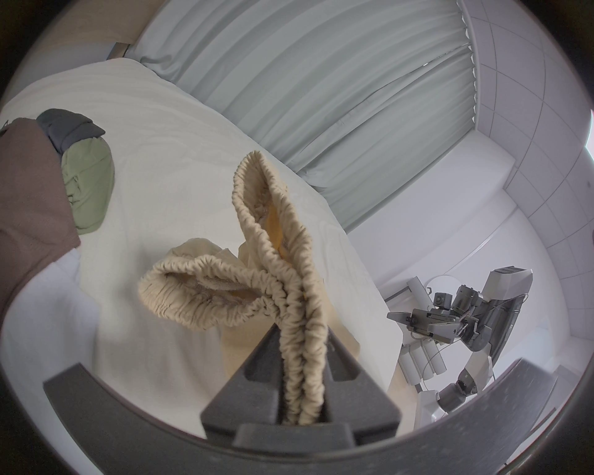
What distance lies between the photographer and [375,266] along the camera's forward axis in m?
2.097

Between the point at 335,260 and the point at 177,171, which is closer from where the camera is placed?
the point at 177,171

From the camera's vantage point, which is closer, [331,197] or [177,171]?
[177,171]

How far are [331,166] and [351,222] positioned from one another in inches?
39.71

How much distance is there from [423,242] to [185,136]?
2.495m

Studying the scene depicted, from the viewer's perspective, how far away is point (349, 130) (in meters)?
1.091

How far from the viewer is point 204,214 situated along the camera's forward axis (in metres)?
0.273

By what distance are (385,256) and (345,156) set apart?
1456 millimetres

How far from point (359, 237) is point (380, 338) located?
1788 mm

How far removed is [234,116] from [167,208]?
982mm

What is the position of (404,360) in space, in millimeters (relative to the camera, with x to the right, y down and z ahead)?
(1411, 1599, 1535)

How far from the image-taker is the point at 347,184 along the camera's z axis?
158.9 cm

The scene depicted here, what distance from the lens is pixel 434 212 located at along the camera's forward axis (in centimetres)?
169.1

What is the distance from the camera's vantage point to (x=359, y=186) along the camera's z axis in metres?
1.660

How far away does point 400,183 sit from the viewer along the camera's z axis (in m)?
1.774

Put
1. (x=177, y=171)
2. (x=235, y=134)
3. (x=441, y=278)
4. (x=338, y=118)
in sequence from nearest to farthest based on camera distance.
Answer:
(x=177, y=171)
(x=235, y=134)
(x=338, y=118)
(x=441, y=278)

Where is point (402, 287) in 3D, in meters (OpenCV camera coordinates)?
(1.482, 0.689, 1.967)

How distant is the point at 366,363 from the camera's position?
14.60 inches

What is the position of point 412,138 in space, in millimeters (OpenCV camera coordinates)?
(1195, -1036, 1272)

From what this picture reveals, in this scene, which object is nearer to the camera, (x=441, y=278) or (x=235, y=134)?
(x=235, y=134)

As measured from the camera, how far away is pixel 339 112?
1.009 m

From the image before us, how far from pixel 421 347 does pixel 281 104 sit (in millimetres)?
2927

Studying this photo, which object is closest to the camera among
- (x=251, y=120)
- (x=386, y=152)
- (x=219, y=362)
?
(x=219, y=362)
